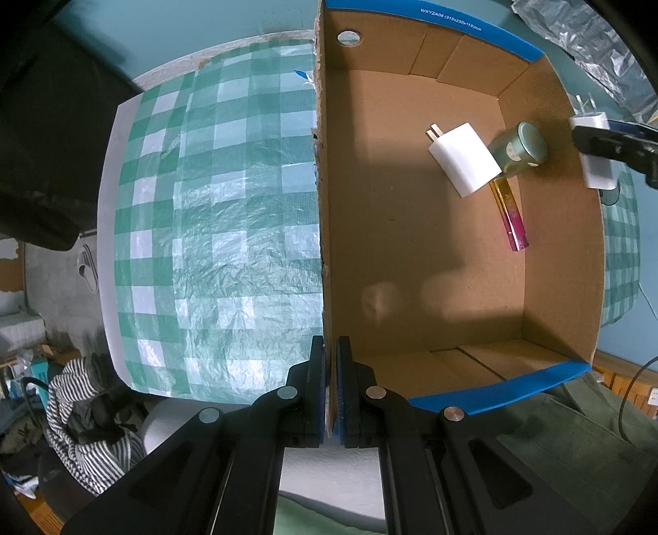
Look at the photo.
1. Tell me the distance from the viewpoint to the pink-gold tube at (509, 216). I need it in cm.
20.7 centimetres
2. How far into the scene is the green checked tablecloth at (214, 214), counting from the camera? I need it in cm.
21.7 centimetres
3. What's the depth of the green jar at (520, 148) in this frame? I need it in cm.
15.5 centimetres
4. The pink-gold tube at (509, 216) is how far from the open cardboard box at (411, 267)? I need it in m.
0.127 metres
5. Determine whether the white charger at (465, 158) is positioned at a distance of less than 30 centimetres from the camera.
yes
